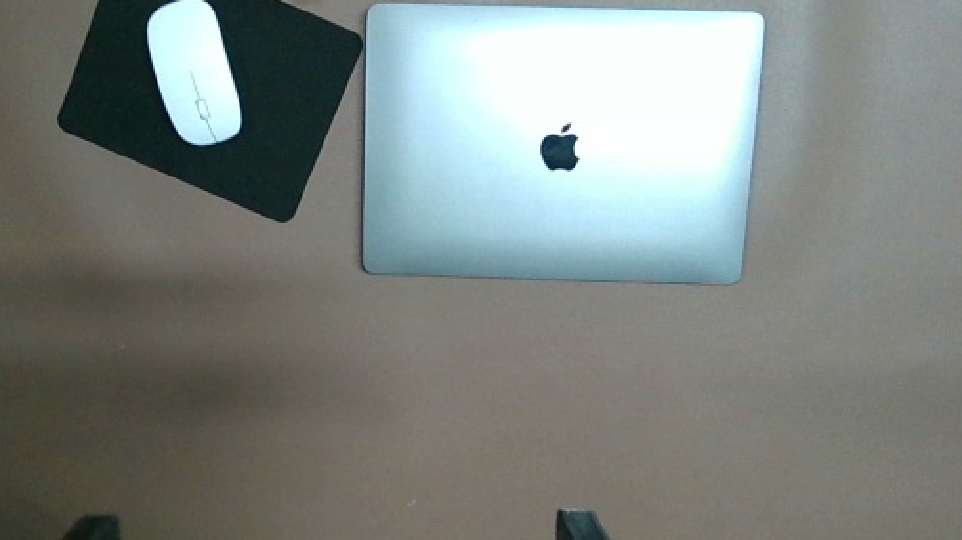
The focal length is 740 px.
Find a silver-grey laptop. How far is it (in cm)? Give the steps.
Position in the image: (550, 144)
Edges: (365, 139), (753, 148)
Span in pixels = √((753 − 365)² + (148 − 139)²) = 388 px
Actual span ≈ 30.1 cm
Distance = focal length × actual span ÷ span in pixels = 740 × 30.1 ÷ 388 = 57.4 cm
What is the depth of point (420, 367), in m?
0.611
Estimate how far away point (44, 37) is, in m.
0.584
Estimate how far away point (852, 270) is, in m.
0.585
